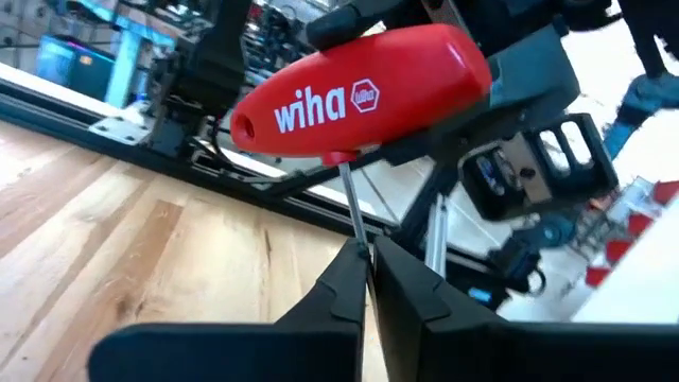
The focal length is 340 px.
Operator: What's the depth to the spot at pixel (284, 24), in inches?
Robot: roughly 72.0 in
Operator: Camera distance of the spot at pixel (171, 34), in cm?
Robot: roughly 168.3 cm
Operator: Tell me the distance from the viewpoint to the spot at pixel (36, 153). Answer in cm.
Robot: roughly 34.1 cm
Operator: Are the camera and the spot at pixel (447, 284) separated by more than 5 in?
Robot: no
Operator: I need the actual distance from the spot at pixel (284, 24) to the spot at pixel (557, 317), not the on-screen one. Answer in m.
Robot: roughly 3.128 m
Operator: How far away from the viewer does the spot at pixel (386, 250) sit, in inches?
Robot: roughly 3.6 in
